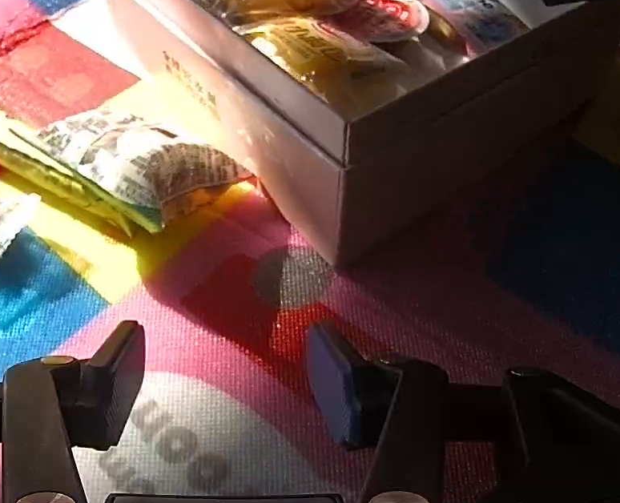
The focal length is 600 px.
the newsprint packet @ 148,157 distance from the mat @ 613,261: 19.6 cm
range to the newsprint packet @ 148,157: 21.3 cm
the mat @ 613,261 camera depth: 23.4 cm
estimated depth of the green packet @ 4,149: 23.4 cm
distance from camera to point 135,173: 21.1 cm
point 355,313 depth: 21.7 cm
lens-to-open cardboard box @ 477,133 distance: 23.2 cm
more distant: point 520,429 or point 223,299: point 223,299
